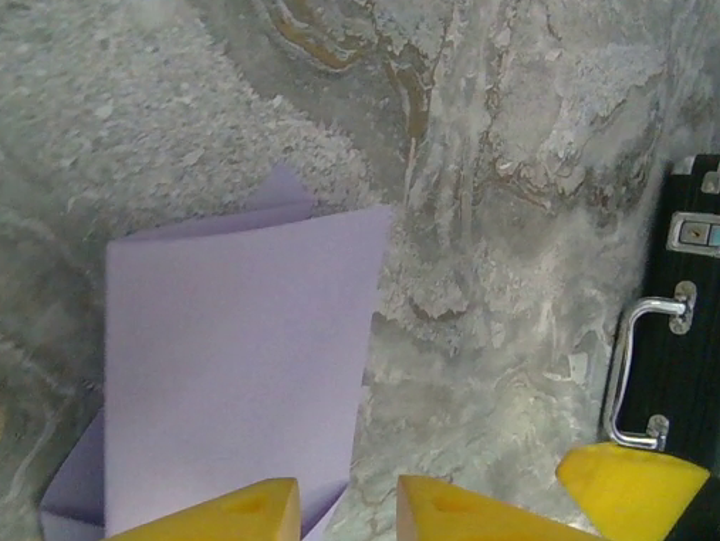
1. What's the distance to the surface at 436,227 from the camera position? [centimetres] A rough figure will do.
21 centimetres.
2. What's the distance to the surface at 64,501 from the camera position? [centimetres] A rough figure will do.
12 centimetres.
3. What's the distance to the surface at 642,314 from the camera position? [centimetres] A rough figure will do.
39 centimetres.
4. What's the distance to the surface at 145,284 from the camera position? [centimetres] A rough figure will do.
13 centimetres.
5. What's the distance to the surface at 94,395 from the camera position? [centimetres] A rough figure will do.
13 centimetres.
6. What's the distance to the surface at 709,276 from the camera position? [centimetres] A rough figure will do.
37 centimetres.
